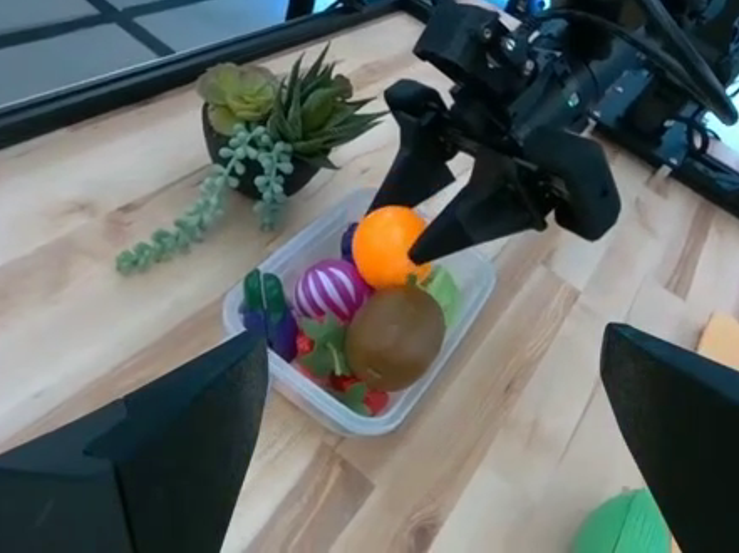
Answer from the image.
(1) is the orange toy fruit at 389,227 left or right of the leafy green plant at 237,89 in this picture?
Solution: Right
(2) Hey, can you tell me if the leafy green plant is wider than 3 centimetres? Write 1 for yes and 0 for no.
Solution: 1
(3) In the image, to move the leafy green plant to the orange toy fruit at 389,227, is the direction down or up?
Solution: Down
